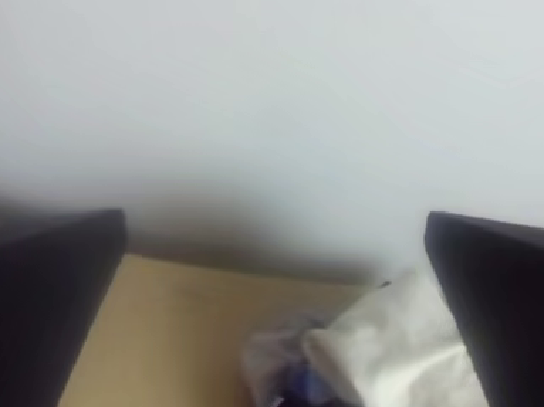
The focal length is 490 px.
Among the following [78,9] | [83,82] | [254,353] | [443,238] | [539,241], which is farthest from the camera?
[83,82]

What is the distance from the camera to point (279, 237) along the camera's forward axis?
26.27 inches

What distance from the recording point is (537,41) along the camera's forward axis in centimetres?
48.5

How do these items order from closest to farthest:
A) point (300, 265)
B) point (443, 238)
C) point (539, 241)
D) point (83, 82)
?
point (539, 241) < point (443, 238) < point (83, 82) < point (300, 265)

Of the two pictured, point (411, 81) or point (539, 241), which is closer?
point (539, 241)

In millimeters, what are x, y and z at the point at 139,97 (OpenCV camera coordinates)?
(-153, -119, 538)

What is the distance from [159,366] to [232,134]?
279mm

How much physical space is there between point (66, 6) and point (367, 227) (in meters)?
0.469

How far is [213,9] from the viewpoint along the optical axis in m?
0.473

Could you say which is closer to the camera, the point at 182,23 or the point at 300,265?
the point at 182,23

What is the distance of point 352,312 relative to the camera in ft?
1.157

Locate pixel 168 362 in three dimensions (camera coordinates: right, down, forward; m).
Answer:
(-0.095, 0.151, 0.433)

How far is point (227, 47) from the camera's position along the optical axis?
500 mm

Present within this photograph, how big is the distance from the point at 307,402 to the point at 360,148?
0.330m

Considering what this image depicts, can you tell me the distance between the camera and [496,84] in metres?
0.520

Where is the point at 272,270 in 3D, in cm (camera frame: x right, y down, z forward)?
(0.0, 9.8, 70.7)

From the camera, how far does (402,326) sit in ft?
1.085

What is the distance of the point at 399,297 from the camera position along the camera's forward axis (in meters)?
0.364

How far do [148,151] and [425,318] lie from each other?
0.387 metres

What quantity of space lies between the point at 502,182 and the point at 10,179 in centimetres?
67.6

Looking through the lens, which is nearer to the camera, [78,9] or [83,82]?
[78,9]

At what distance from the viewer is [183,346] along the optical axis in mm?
450

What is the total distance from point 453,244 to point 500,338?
2.4 cm
